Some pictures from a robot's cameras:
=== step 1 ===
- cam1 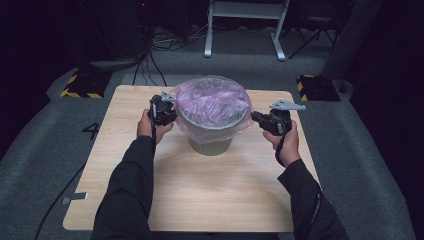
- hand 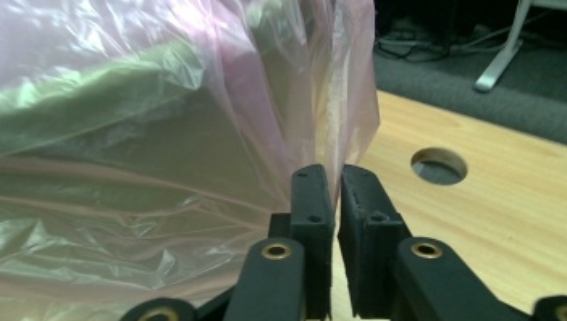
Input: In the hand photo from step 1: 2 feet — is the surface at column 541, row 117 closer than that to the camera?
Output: nope
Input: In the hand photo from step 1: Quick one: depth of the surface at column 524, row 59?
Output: About 5.3 feet.
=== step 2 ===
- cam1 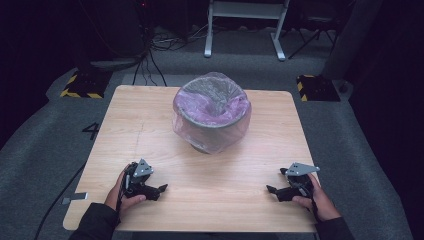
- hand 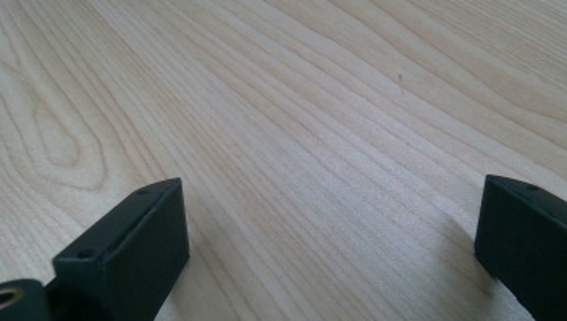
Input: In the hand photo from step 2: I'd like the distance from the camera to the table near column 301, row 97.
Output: About 0.4 feet.
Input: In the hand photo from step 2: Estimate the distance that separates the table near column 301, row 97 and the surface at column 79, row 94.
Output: I'd say 0.3 feet.
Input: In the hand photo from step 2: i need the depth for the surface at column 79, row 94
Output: Approximately 0.4 feet.
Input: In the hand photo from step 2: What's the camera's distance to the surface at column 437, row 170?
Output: Around 0.4 feet.
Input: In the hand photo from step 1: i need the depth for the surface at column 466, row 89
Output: Maybe 4.9 feet.
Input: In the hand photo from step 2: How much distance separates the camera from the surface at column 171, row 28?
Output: About 0.5 feet.
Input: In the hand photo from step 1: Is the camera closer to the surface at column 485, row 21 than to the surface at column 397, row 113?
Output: nope
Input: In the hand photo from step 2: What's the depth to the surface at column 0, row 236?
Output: Roughly 0.3 feet.
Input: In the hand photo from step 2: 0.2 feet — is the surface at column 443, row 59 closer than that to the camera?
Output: nope
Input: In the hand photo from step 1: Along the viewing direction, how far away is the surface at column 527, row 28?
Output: Close to 5.4 feet.
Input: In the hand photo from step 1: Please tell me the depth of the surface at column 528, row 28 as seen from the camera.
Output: Depth: 5.4 feet.
